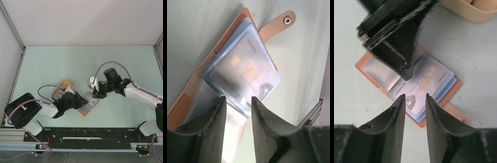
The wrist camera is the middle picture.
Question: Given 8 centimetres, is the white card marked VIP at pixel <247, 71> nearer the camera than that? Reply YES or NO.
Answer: NO

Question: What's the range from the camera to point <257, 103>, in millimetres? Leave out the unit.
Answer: 120

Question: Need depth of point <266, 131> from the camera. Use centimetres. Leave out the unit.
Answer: 6.7

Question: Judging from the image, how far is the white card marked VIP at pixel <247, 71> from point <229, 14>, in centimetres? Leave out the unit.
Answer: 5.7

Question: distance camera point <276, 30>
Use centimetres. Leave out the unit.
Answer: 19.2

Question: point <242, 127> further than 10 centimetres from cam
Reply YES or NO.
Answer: YES

